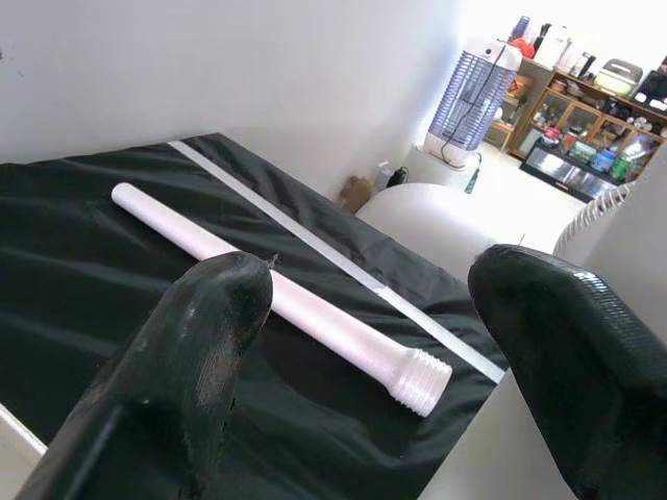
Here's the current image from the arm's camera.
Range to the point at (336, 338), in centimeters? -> I'd estimate 39.8cm.
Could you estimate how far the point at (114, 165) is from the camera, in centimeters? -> It's about 51.7cm away.
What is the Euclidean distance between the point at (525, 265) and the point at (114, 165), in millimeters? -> I'd say 549mm.
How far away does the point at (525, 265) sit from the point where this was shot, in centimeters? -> 8.2cm.
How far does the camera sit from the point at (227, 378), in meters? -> Estimated at 0.076m.
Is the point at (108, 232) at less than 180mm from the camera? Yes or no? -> no
